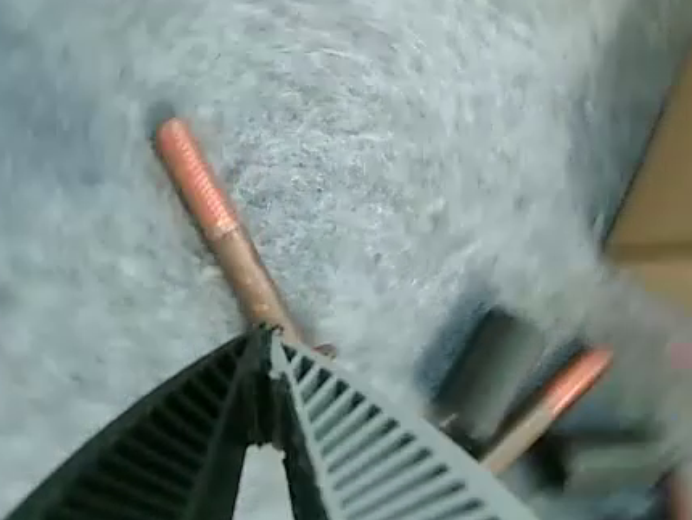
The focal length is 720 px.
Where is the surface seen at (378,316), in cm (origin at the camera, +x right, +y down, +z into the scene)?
(0.9, 1.5, 19.9)

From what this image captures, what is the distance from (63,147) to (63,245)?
0.90 inches

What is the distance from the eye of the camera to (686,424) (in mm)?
245

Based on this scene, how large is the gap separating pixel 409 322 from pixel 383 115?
5.9 cm

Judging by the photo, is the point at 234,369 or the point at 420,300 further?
the point at 420,300

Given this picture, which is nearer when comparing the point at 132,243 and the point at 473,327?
the point at 132,243

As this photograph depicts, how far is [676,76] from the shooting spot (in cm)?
25.7

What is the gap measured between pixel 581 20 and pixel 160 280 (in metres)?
0.16

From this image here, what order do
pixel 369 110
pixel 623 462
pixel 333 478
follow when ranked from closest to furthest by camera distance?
1. pixel 333 478
2. pixel 369 110
3. pixel 623 462

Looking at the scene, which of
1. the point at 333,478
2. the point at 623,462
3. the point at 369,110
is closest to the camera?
the point at 333,478

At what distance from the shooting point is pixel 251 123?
0.611ft

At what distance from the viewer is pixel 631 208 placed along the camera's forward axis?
0.24 m

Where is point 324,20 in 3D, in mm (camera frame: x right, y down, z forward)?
(-6, -66, 197)

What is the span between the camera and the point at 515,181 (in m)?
0.22

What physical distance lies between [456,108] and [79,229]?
0.369ft

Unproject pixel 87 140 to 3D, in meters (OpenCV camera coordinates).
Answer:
(-0.061, -0.028, 0.168)

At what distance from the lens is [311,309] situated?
19.1 centimetres

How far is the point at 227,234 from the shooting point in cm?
17.9

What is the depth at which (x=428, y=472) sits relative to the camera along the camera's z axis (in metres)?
0.10

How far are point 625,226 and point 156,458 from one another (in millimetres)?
186

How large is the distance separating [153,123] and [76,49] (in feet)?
0.08

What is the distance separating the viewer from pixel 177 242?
176 millimetres

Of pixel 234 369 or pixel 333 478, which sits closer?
pixel 333 478
